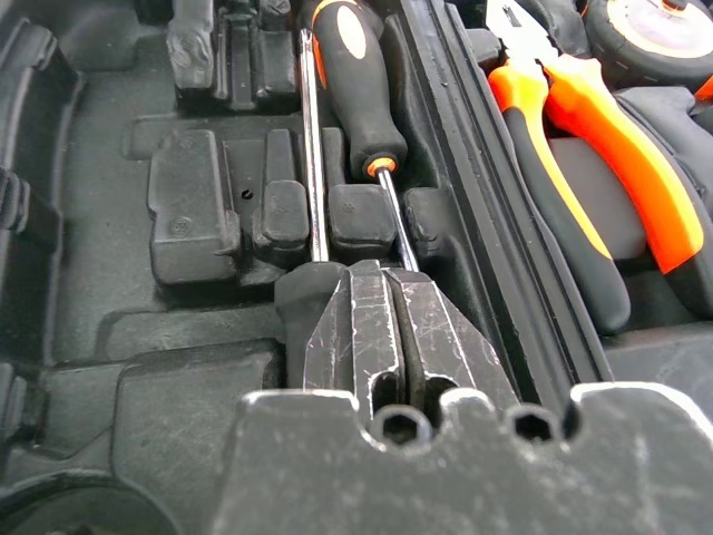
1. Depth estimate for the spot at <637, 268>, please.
Depth: 13.0 centimetres.
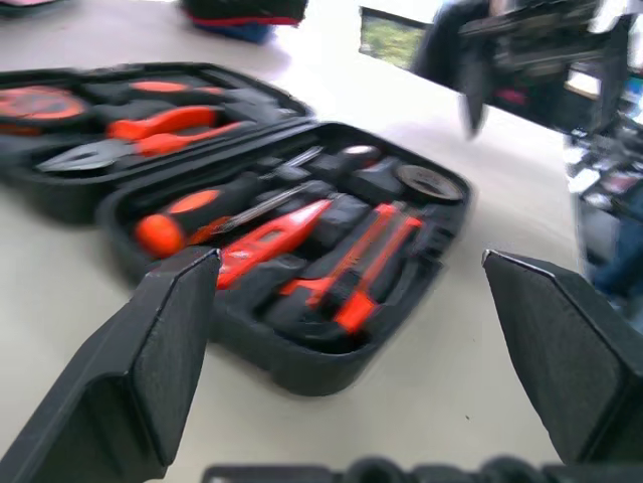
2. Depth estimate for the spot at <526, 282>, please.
Depth: 8.4 centimetres.
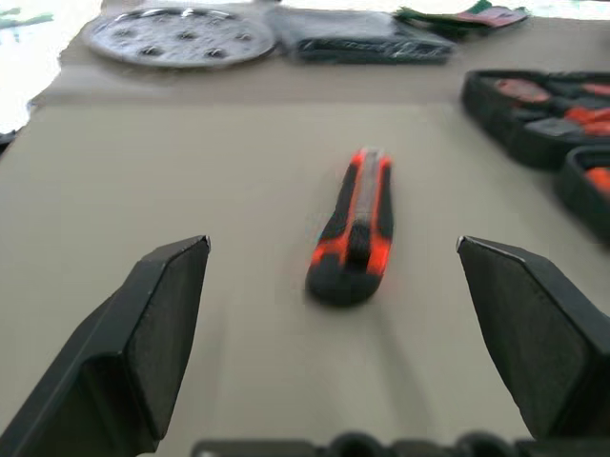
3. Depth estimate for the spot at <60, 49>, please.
Depth: 40.8 centimetres.
